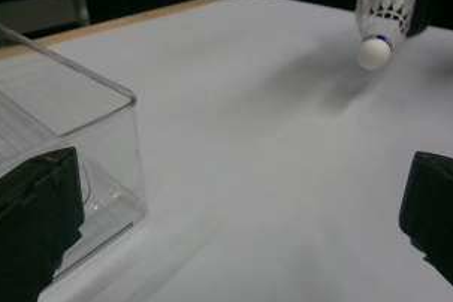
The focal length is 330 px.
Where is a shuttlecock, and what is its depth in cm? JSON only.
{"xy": [386, 3], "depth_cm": 28.5}
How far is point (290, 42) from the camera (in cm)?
45.2
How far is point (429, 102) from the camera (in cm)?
32.6
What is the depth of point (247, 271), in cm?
17.1
